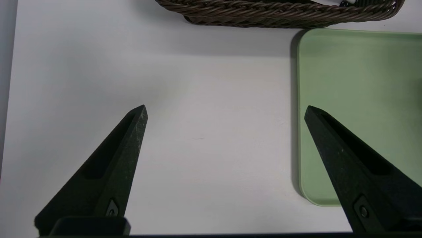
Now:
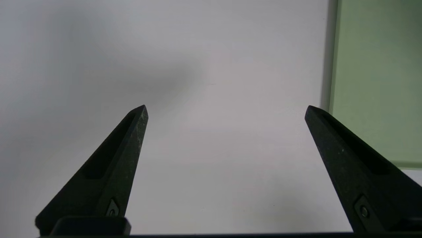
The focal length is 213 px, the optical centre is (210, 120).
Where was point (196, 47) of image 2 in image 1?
[186, 111]
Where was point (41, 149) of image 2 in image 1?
hidden
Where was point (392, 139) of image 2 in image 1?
hidden
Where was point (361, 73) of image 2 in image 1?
hidden
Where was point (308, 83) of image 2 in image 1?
[280, 135]
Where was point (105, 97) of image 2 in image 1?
hidden
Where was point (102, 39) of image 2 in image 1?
[109, 109]
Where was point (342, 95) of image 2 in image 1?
[309, 144]
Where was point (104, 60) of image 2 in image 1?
[111, 126]
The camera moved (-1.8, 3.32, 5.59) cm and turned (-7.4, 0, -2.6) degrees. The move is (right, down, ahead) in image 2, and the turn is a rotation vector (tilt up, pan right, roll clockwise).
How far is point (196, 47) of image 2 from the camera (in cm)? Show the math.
Match in image 1: (186, 111)
Lens distortion: small
Without the rotation = (186, 111) rotated by (7.4, 0, 2.6) degrees = (187, 82)
Shift in y = 82 - 47 = 35 px
Pixels from centre = 82 - 120 = -38 px
Depth = (focal length * move down - pixels from centre * move ahead) / shift = (213 * 3.32 - (-38) * 5.59) / 35 = (707.16 - (-212.42)) / 35 = 919.58 / 35 = 26.3 cm
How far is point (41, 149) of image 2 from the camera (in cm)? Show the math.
Match in image 1: hidden, so can't triangulate
Depth by eye: about 25.1 cm
